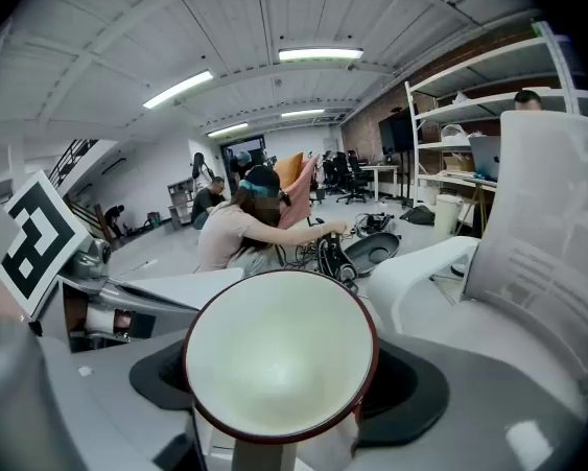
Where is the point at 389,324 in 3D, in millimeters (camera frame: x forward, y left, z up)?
(225, -165, -146)

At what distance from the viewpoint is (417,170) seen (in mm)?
1935

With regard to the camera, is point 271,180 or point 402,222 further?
point 402,222

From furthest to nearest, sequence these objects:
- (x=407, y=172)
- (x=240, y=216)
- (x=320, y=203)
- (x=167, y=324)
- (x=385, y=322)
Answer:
1. (x=320, y=203)
2. (x=407, y=172)
3. (x=240, y=216)
4. (x=385, y=322)
5. (x=167, y=324)

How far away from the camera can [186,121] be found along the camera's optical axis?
3231mm

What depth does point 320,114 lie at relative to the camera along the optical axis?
454.9 centimetres

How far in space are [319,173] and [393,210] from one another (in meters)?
1.795

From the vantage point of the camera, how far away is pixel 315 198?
404.4cm

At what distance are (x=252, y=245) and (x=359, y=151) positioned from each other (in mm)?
5252

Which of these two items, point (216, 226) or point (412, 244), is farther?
point (412, 244)

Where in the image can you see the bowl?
(280,345)

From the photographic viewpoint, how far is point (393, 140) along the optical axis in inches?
100.92

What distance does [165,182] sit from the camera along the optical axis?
3578 mm

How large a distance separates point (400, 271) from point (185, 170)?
4.935 metres

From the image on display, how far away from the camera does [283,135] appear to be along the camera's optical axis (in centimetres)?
520.4

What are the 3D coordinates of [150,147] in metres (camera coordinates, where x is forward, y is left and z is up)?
(3.164, 3.900, 2.594)

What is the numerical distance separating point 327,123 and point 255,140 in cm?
268.9

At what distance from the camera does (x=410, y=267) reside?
196 mm
